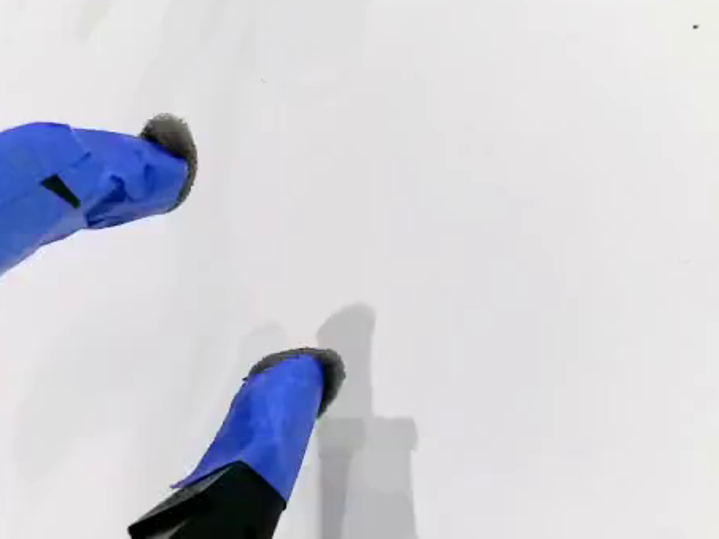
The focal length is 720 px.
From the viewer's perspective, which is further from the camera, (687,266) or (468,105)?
(468,105)

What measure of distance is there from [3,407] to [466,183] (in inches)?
10.35

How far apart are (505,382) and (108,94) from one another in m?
0.26

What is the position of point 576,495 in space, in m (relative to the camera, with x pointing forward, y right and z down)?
(0.127, 0.038, 0.040)

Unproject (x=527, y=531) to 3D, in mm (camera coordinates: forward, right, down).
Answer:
(131, 31, 48)

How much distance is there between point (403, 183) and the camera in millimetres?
178

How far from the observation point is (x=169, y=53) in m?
0.29

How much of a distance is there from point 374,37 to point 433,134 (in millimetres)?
43

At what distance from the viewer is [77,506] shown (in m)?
0.25

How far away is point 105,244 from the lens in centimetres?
29.7

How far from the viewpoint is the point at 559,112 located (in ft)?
0.49

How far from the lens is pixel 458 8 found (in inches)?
7.06

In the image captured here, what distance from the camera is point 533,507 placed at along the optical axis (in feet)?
0.43

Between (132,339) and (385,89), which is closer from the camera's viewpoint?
(385,89)

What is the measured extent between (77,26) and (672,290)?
0.36m

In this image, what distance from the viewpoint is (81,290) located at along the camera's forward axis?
302mm

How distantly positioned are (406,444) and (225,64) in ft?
0.53

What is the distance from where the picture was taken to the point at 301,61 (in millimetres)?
224

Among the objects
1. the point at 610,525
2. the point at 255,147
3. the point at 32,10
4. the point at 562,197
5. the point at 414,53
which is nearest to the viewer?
the point at 610,525

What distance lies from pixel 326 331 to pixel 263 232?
4.7 centimetres

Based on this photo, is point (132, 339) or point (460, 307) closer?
point (460, 307)

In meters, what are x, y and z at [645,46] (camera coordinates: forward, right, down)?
(0.140, 0.055, -0.043)

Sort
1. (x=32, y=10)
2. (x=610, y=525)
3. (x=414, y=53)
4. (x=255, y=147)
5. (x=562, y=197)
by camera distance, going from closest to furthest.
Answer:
(x=610, y=525) → (x=562, y=197) → (x=414, y=53) → (x=255, y=147) → (x=32, y=10)
